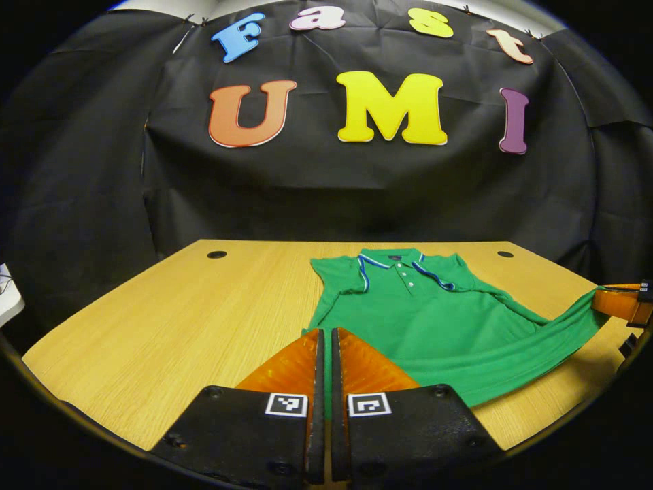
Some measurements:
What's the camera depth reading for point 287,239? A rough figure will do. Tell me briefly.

27 inches, roughly.

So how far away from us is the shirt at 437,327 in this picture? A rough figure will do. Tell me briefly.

Close to 10 inches.

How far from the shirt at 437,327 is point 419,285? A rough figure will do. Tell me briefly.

Just about 5 inches.

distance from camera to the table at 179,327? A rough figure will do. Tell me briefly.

10 inches or so.

